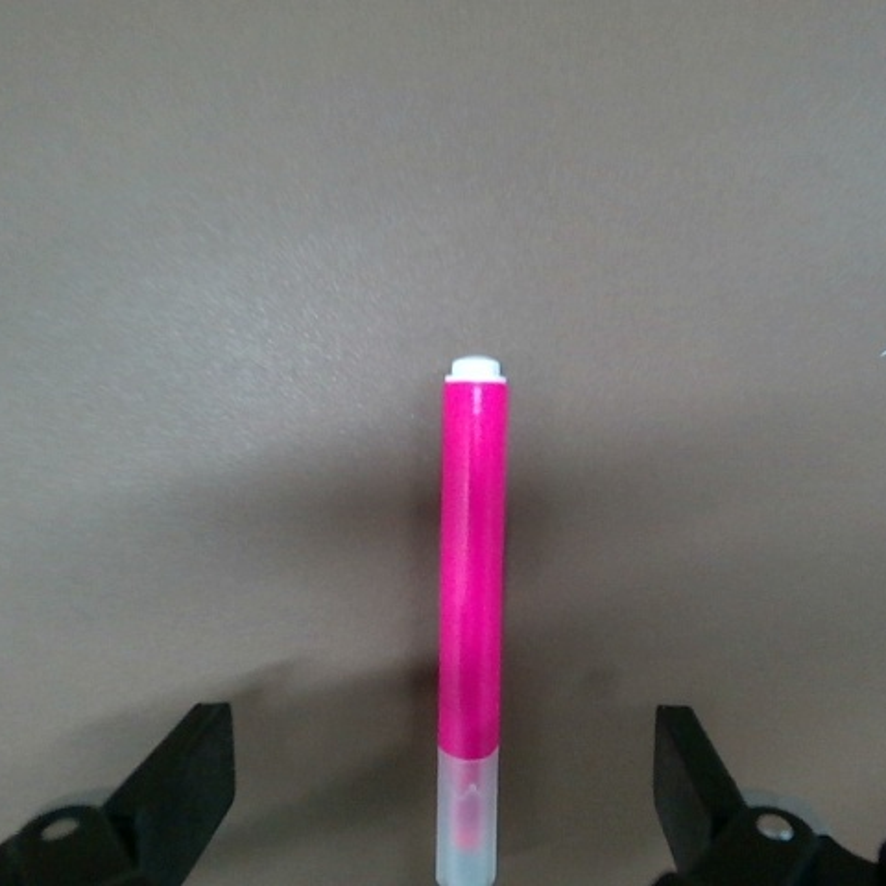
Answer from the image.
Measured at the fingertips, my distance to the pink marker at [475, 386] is 77 millimetres.
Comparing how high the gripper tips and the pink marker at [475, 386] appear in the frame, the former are lower.
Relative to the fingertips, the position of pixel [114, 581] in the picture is higher.
